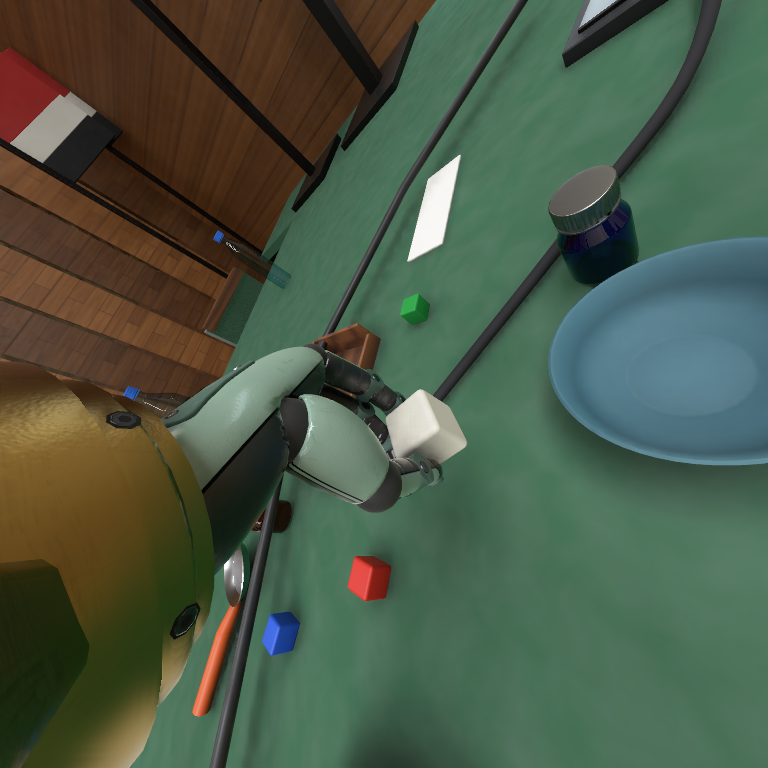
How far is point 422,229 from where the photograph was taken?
1.516 ft

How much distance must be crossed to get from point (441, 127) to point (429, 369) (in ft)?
1.470

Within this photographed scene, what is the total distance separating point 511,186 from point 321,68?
179.8cm

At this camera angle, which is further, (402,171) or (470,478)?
(402,171)

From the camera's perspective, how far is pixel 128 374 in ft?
7.597

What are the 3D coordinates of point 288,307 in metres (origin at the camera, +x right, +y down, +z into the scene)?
(-0.305, -0.245, 0.881)

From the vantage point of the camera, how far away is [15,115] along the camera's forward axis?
1.603m

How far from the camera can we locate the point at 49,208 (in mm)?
2091

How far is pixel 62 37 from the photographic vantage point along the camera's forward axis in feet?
5.055

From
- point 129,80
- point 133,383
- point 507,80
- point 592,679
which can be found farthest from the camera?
point 133,383

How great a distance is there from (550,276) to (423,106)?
761mm

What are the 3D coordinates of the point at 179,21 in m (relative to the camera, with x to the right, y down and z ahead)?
(-1.018, -1.805, 1.373)

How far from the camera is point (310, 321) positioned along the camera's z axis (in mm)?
688

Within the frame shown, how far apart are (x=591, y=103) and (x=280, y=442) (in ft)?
1.604

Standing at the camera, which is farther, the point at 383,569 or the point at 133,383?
the point at 133,383

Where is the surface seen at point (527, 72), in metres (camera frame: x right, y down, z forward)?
(0.224, -0.486, 0.430)

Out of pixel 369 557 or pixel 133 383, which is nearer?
pixel 369 557

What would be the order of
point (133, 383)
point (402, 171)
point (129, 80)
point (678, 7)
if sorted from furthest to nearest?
point (133, 383), point (129, 80), point (402, 171), point (678, 7)

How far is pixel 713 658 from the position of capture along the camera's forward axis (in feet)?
0.422

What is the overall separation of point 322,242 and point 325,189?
488mm

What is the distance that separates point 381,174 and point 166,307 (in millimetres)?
2679

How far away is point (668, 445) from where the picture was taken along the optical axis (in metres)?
0.152

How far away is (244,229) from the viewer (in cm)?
259.6
